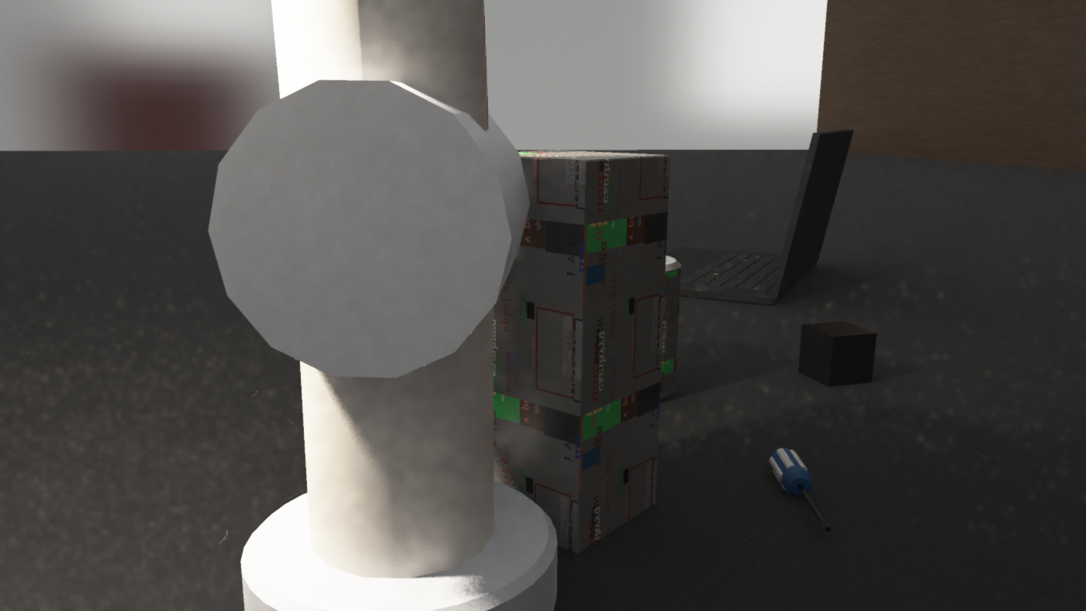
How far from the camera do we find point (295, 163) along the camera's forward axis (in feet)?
0.961

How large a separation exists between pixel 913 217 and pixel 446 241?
182.8cm

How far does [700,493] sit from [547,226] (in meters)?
0.202

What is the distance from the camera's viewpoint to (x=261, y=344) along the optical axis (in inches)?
32.25

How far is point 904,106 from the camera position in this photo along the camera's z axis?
4705 millimetres

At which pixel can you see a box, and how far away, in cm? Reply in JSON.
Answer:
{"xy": [583, 341], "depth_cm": 41.1}

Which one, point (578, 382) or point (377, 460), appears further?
point (578, 382)

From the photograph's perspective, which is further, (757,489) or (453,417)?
(757,489)

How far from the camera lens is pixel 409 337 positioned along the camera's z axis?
30.5 cm

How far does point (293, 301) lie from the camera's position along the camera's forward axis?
304 millimetres

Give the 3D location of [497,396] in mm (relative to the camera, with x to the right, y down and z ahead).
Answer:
(-24, 49, 453)

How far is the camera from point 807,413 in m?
0.645

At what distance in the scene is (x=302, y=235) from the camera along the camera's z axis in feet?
0.980

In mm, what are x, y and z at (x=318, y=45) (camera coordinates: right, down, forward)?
(-81, -94, 303)

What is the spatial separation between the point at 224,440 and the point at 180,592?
19.3cm

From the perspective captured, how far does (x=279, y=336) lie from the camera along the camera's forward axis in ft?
1.008

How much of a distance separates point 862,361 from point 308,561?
1.693 ft

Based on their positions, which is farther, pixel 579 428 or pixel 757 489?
pixel 757 489
